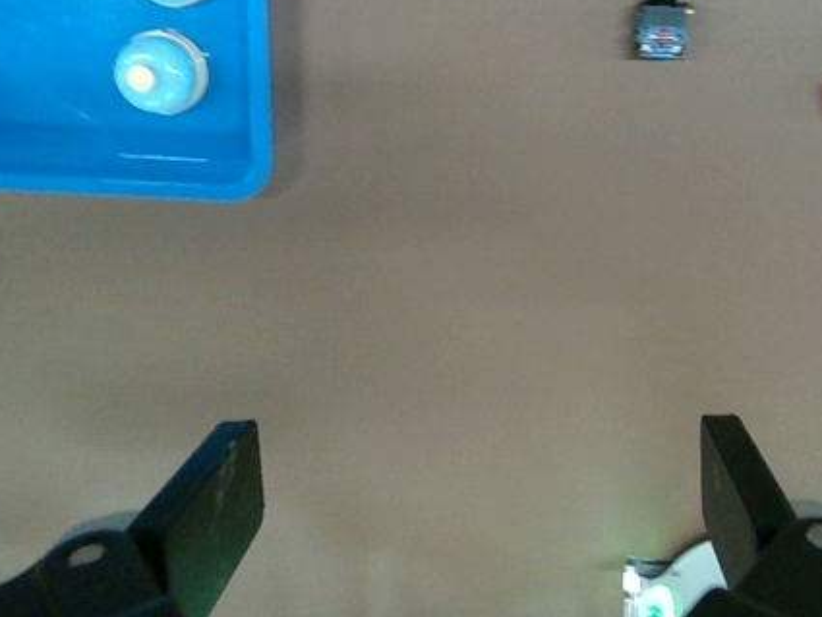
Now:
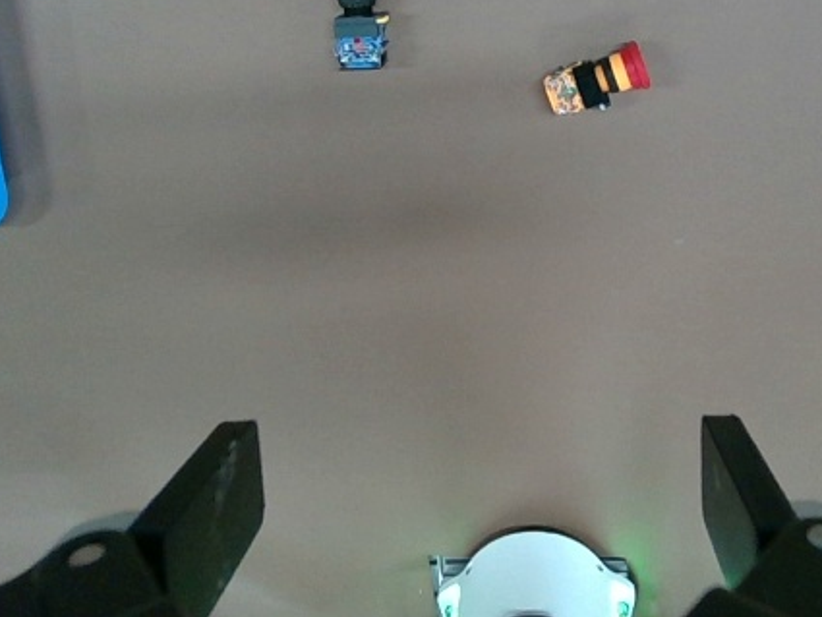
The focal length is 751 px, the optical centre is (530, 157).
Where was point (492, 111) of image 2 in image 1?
[773, 110]
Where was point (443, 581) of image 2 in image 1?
[642, 582]
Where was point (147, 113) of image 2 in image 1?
[420, 88]
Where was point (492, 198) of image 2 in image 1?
[759, 198]
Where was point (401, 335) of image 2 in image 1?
[643, 331]
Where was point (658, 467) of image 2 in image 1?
out of view
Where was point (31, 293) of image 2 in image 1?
[266, 265]
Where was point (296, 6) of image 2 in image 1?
out of view
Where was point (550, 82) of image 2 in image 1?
out of view
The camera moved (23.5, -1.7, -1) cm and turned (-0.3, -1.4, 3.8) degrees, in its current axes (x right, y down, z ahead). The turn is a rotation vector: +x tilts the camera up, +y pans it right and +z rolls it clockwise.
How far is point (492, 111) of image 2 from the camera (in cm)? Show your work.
Same point in image 1: (773, 110)
Lens distortion: small
Without the rotation = (773, 110) rotated by (0.3, 1.4, -3.8) degrees = (790, 89)
Parallax in x = 790 - 492 = 298 px
Pixels from centre = 790 - 530 = 260 px
Depth = (focal length × move right - pixels from centre × move ahead) / parallax = (751 × 23.5 - 260 × (-1)) / 298 = (17648.5 - (-260)) / 298 = 17908.5 / 298 = 60.1 cm
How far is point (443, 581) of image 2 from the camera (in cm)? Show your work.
Same point in image 1: (642, 582)
Lens distortion: small
Without the rotation = (642, 582) rotated by (0.3, 1.4, -3.8) degrees = (688, 570)
Parallax in x = 688 - 443 = 245 px
Pixels from centre = 688 - 530 = 158 px
Depth = (focal length × move right - pixels from centre × move ahead) / parallax = (751 × 23.5 - 158 × (-1)) / 245 = (17648.5 - (-158)) / 245 = 17806.5 / 245 = 72.7 cm
